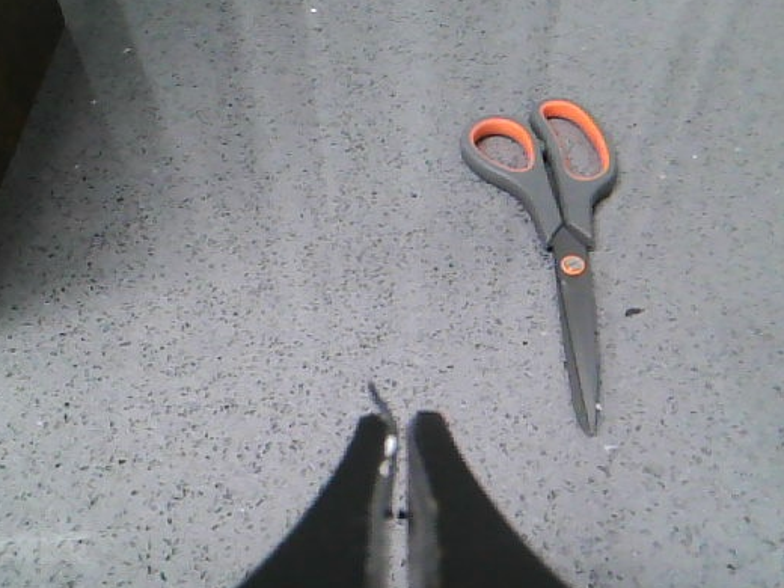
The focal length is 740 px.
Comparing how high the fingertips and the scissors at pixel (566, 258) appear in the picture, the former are lower.
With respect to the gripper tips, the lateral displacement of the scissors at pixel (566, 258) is 7.6 centimeters right.
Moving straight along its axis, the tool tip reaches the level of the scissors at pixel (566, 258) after 21.9 centimeters.
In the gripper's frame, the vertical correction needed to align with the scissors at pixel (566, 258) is 4.6 centimeters down.
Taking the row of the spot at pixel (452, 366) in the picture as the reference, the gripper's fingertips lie below it.
